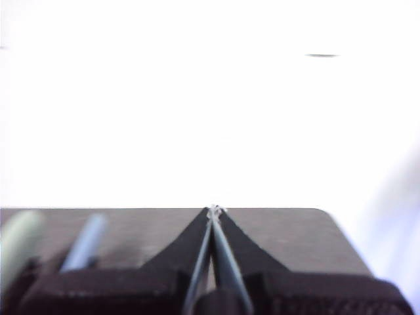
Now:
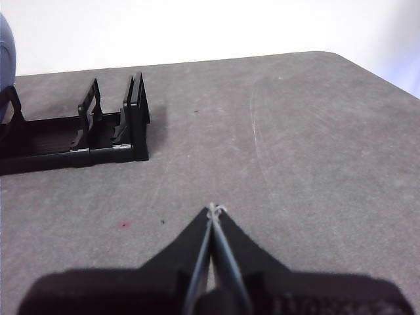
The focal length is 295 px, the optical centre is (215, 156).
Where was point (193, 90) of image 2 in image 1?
hidden
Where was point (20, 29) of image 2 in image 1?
[103, 177]
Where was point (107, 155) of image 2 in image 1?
out of view
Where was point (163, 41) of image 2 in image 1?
[203, 192]
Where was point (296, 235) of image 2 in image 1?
out of view
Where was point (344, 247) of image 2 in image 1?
out of view
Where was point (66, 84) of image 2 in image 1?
[129, 224]
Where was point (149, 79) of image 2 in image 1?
hidden
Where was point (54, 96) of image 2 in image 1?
[120, 238]
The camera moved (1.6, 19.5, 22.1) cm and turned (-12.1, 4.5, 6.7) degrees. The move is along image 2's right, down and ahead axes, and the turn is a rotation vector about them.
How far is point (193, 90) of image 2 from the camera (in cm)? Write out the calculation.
Match in image 1: hidden, so can't triangulate
Depth ≈ 57.4 cm
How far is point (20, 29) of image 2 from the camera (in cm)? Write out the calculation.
Match in image 1: (103, 177)
Lens distortion: small
With the camera's turn undone = (103, 177) rotated by (12.1, -4.5, -6.7) degrees = (75, 129)
Shift in y = 129 − 29 = 100 px
Pixels from centre = 129 − 156 = -27 px
Depth = (focal length × move down − pixels from centre × move ahead) / shift = (295 × 19.5 − (-27) × 22.1) / 100 = (5752.5 − (-596.7)) / 100 = 6349.2 / 100 = 63.5 cm
